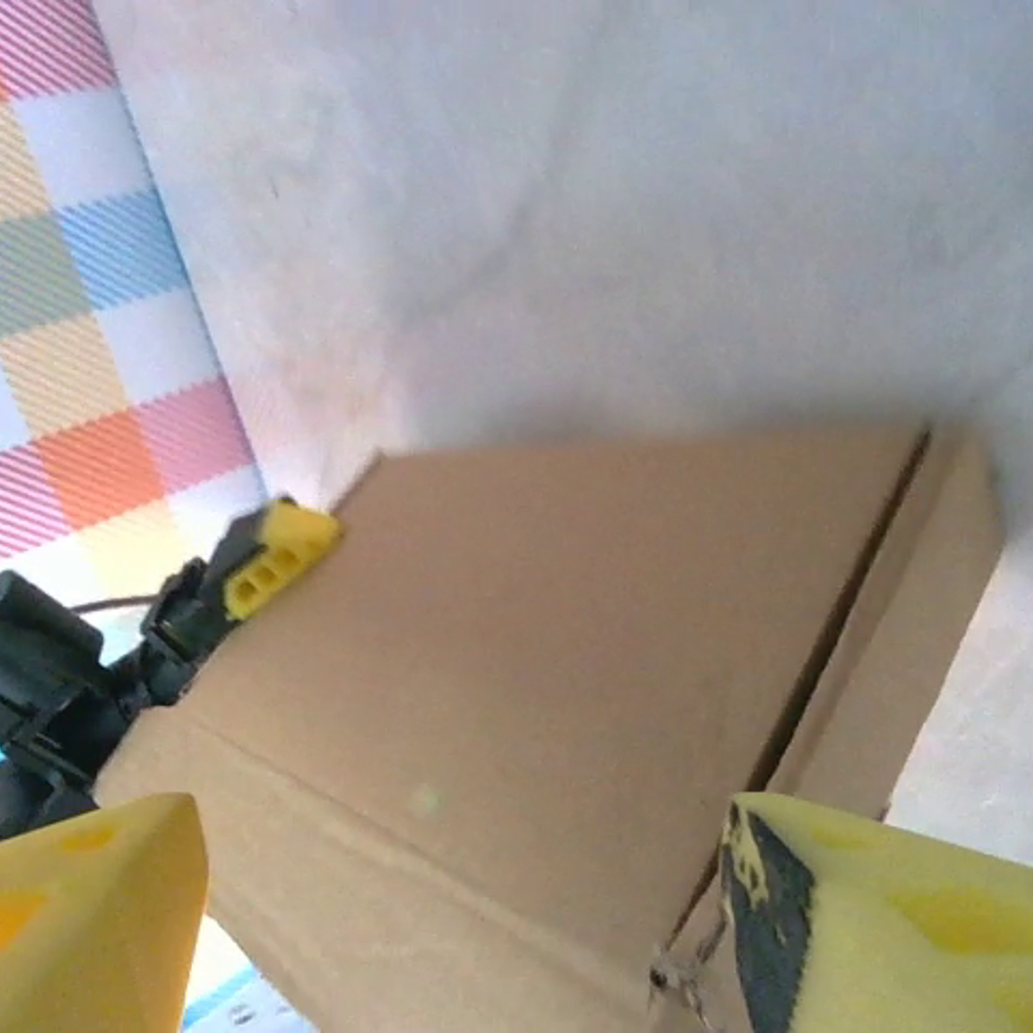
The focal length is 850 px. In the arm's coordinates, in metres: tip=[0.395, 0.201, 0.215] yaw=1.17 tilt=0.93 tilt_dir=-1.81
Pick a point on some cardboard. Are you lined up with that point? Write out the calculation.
Cardboard: at (465, 758)
Going straight down, the gripper lands: right of the image
Error right in the image ≈ -0.083 m
Error up in the image ≈ -0.111 m
Image right, in the arm's axes = (cos(yaw), sin(yaw)) = (cos(1.17), sin(1.17)) = (0.390, 0.921)
Image up, in the arm's axes = (-sin(yaw), cos(yaw)) = (-0.921, 0.390)
Move = error right × image right + error up × image up = -0.083 × (0.390, 0.921) + (-0.111) × (-0.921, 0.390) = (0.070, -0.120) m
Goal = tip + move = (0.395, 0.201) + (0.070, -0.120) = (0.465, 0.081) m
Length of the move = √(0.070² + (-0.120)²) = 0.139 m
Lined up (within 0.02 m)? 0.139 ≥ 0.02, so no
